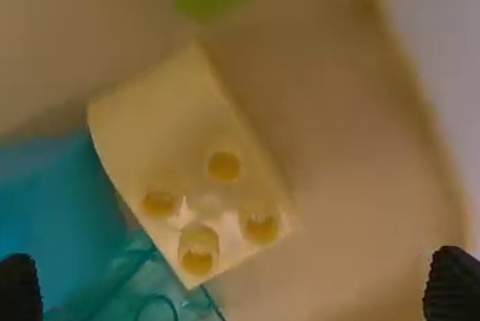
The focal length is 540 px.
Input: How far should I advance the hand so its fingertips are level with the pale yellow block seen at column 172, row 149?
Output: 3.3 cm
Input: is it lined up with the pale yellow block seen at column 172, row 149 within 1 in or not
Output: Yes
